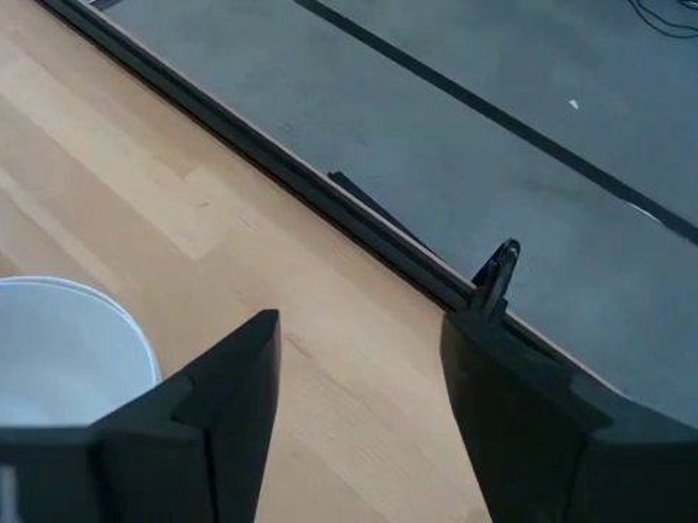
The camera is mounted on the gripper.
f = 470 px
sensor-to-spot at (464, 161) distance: 163 centimeters
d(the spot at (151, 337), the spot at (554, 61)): 209 centimeters
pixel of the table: (359, 333)
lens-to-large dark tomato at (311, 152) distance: not in this picture
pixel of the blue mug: not found
